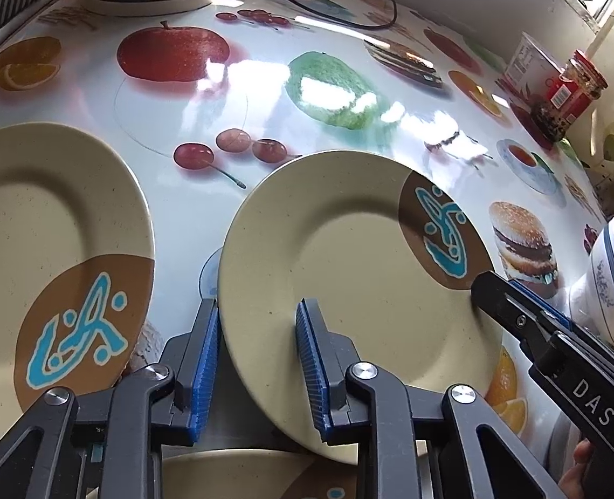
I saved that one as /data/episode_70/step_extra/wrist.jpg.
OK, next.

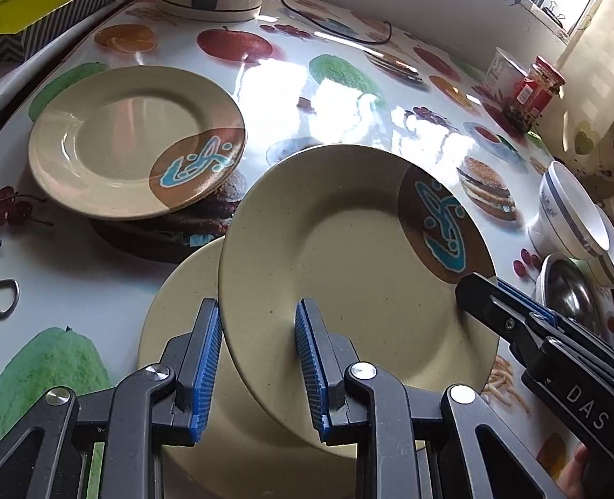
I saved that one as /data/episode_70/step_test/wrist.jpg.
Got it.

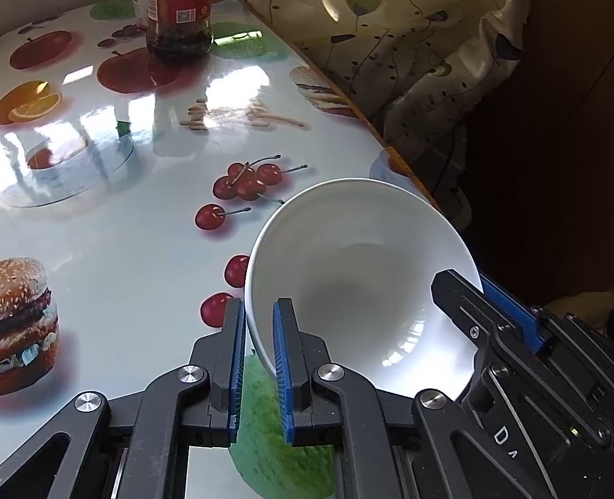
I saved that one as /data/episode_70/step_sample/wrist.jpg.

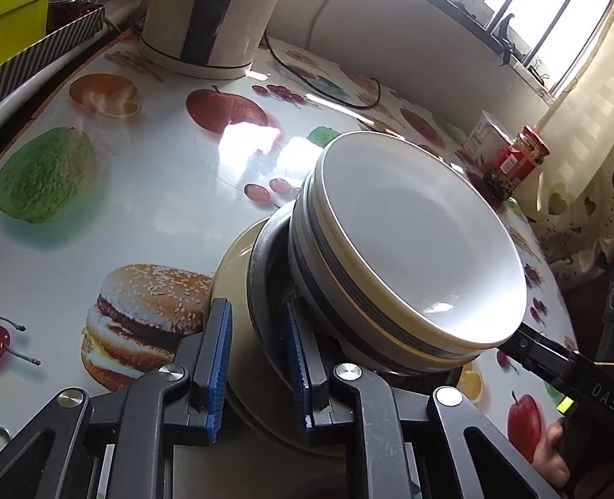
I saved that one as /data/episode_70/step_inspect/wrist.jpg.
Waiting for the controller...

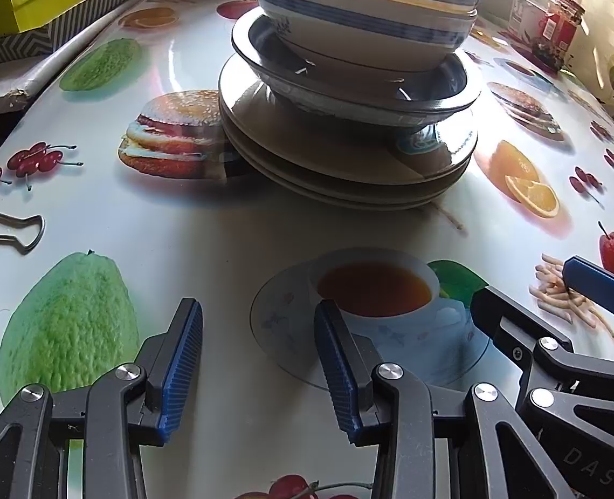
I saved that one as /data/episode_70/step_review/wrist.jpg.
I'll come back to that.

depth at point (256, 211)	15.3 cm
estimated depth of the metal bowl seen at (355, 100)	10.9 cm
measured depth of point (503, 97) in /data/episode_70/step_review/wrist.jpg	26.0 cm
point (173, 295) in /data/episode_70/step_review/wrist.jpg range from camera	12.7 cm
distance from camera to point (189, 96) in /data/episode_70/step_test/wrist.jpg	21.3 cm
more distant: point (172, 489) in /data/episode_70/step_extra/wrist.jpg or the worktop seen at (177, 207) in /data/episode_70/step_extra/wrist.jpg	the worktop seen at (177, 207) in /data/episode_70/step_extra/wrist.jpg
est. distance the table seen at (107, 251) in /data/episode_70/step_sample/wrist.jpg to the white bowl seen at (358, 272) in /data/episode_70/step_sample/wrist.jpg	13.9 cm
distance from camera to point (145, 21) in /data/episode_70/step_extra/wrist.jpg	19.8 cm
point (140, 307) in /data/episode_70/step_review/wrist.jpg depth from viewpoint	12.2 cm
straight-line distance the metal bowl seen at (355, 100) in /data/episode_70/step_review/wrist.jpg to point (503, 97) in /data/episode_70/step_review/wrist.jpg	25.3 cm
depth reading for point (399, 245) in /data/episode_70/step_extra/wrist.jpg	16.2 cm
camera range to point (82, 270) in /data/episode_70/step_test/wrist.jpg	14.4 cm
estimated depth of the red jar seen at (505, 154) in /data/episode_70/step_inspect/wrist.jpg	48.5 cm
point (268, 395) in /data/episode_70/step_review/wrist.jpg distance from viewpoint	11.3 cm
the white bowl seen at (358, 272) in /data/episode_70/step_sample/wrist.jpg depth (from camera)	16.2 cm
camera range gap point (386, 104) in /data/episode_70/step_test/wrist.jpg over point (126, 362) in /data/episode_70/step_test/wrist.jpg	19.0 cm
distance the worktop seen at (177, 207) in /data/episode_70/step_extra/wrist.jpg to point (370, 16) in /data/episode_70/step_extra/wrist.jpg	35.3 cm
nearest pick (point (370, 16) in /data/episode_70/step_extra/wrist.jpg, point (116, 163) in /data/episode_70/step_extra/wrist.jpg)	point (116, 163) in /data/episode_70/step_extra/wrist.jpg
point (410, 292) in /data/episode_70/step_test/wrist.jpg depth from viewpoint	15.4 cm
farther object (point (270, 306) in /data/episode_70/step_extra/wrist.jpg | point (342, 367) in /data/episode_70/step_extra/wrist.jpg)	point (270, 306) in /data/episode_70/step_extra/wrist.jpg
